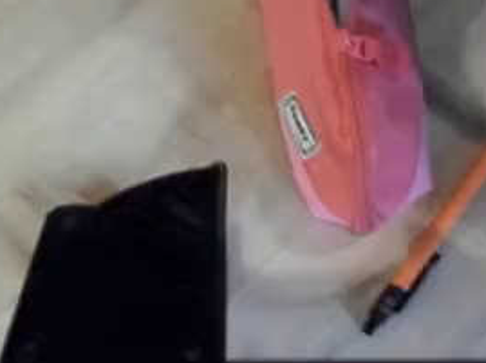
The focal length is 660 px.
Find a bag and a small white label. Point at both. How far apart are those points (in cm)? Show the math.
Bag: pixel (345, 62), depth ~ 33.2 cm
Small white label: pixel (297, 123), depth ~ 37.2 cm
Gap across the image ~ 3.7 cm
Depth gap = 37.2 - 33.2 = 4.0 cm
Straight-line distance = sqrt(gap across the image**2 + depth gap**2) = sqrt(3.7**2 + 4.0**2) = 5.4 cm
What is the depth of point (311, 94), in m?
0.351
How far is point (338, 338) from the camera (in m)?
0.383
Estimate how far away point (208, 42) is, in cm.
43.6
